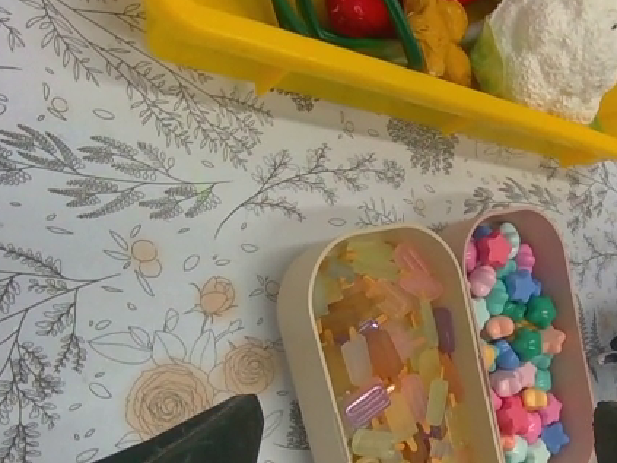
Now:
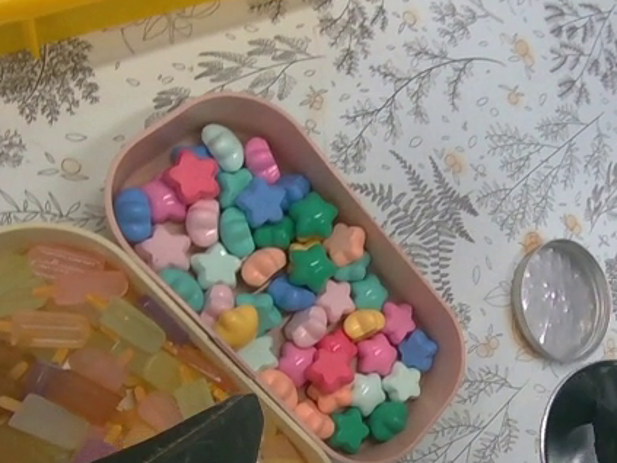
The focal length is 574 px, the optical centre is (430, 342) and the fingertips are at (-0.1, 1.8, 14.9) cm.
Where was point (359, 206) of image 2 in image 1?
[574, 320]
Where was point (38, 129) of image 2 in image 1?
[414, 173]
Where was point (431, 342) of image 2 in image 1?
[565, 435]
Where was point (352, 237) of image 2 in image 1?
[559, 337]
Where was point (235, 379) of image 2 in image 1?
[472, 392]
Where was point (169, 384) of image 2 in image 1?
[427, 374]
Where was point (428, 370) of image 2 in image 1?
[555, 454]
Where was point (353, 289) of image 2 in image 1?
[537, 373]
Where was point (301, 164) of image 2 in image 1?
[547, 275]
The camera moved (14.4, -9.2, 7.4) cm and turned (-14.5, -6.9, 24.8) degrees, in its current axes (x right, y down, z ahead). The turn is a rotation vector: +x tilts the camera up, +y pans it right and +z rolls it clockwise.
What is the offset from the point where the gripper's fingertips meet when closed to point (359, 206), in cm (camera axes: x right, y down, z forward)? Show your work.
In image 1: (574, 320)
Lens distortion: small
Without the rotation = (574, 320) rotated by (14.5, 6.9, -24.8) degrees = (601, 89)
Disparity in x = 601 - 359 = 242 px
Pixels from centre = 601 - 430 = 171 px
Depth = (focal length × move right - pixels from centre × move ahead) / disparity = (574 × 14.4 - 171 × 7.4) / 242 = (8265.6 - 1265.4) / 242 = 7000.2 / 242 = 28.9 cm
Right of the camera = (x - centre x) × depth / focal length = (359 - 430) × 28.9 / 574 = -3.6 cm
Down from the camera = (y - centre y) × depth / focal length = (206 - 342) × 28.9 / 574 = -6.8 cm
Offset = (right, down, depth) - fingertips = (-3.6, -6.8, 28.9) - (-0.1, 1.8, 14.9) = (-3.5, -8.6, 14.0) cm
Between the fingers? no
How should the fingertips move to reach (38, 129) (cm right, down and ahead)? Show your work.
In image 1: (414, 173)
Lens distortion: small
Without the rotation = (414, 173) rotated by (14.5, 6.9, -24.8) degrees = (373, 15)
Disparity in x = 373 - 38 = 335 px
Pixels from centre = 373 - 430 = -57 px
Depth = (focal length × move right - pixels from centre × move ahead) / disparity = (574 × 14.4 - (-57) × 7.4) / 335 = (8265.6 - (-421.8)) / 335 = 8687.4 / 335 = 25.9 cm
Right of the camera ≈ -18.0 cm
Down from the camera ≈ -9.8 cm
Offset = (right, down, depth) - fingertips = (-18.0, -9.8, 25.9) - (-0.1, 1.8, 14.9) = (-17.9, -11.6, 11.0) cm
Between the fingers? no
